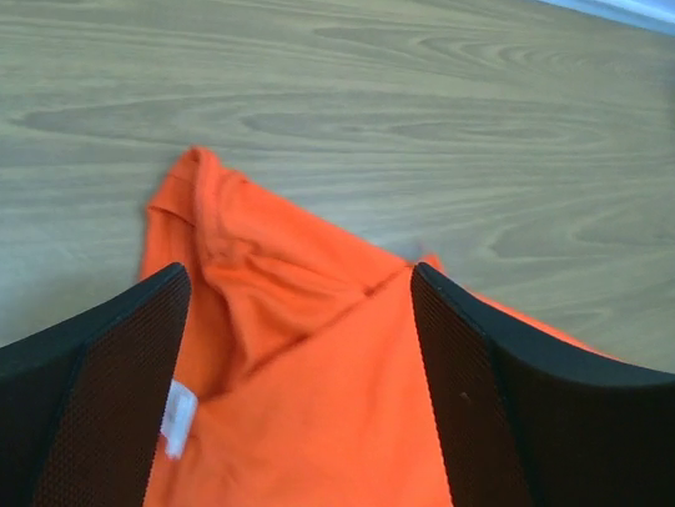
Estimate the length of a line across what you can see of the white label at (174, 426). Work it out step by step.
Actual size ~ 3.1 cm
Opposite edges: (167, 455), (185, 389)
Size in pixels = sqrt((185 - 167)**2 + (455 - 389)**2) = 68 px
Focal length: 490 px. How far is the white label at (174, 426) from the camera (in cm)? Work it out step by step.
Distance from the camera = focal length * actual size / size in pixels = 490 * 3.1 / 68 = 22.3 cm
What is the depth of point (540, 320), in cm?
39.8
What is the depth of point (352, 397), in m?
0.29
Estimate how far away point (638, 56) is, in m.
0.56
